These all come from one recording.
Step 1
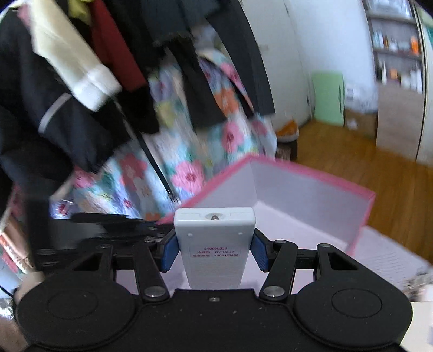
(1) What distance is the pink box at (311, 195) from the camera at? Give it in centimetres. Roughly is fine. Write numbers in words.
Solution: Twenty-seven centimetres
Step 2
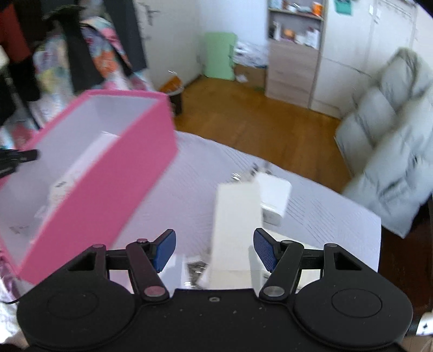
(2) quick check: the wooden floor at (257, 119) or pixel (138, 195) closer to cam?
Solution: Pixel (138, 195)
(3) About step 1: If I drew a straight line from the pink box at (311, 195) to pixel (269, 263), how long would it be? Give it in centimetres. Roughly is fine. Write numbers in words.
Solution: Twenty-one centimetres
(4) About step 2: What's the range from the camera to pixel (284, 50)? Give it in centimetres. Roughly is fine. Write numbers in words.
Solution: One hundred thirty-eight centimetres
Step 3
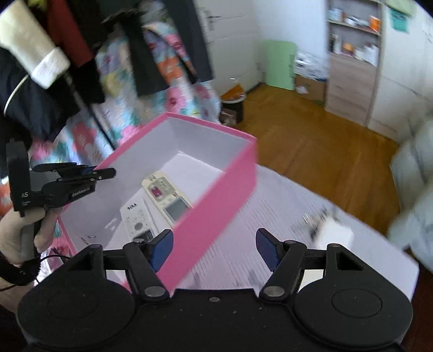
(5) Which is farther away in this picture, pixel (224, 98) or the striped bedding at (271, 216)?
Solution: Pixel (224, 98)
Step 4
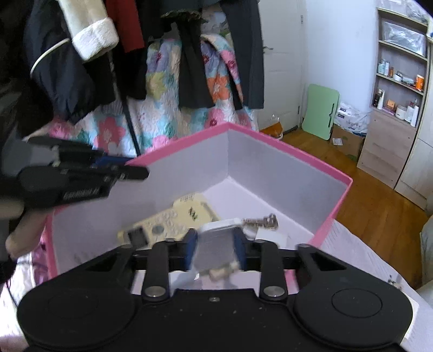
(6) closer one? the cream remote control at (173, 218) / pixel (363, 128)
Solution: The cream remote control at (173, 218)
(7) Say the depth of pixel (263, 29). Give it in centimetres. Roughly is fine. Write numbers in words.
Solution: One hundred twenty-four centimetres
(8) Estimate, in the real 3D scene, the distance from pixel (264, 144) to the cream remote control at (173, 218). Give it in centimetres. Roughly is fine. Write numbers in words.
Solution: Sixteen centimetres
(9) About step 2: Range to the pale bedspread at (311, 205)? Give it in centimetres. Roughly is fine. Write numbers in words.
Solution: Twenty-six centimetres
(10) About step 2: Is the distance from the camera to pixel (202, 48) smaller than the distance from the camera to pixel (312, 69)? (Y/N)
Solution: N
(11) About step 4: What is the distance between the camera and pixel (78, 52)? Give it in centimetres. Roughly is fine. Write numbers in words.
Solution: Thirty-two centimetres
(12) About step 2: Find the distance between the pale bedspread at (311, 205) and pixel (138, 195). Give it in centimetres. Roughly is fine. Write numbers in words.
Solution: Twenty-four centimetres
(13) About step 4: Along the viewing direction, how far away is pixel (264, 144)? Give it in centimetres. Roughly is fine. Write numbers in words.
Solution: Twenty-seven centimetres
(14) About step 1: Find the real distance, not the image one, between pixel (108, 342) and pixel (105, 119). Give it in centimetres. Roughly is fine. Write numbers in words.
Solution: Fifty-six centimetres
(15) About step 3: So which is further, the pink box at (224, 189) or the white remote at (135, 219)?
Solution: The white remote
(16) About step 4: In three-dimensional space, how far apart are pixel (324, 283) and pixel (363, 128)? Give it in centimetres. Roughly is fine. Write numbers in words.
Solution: Two hundred five centimetres
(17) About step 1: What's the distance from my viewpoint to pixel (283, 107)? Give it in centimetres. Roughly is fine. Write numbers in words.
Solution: One hundred seventy-eight centimetres
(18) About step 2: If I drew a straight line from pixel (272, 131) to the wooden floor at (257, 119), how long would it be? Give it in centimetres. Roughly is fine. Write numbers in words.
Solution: Nineteen centimetres
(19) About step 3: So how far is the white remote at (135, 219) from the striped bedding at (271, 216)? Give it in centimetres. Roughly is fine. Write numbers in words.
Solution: Twenty-three centimetres
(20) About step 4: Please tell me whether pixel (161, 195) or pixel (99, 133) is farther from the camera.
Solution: Pixel (99, 133)
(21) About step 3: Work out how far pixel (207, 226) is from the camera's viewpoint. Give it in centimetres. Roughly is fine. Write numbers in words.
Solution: Twenty-eight centimetres
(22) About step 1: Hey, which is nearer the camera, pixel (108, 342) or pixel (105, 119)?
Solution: Pixel (108, 342)
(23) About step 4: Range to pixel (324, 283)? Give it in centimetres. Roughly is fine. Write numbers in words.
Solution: Six centimetres
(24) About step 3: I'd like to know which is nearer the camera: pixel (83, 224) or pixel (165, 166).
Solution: Pixel (83, 224)
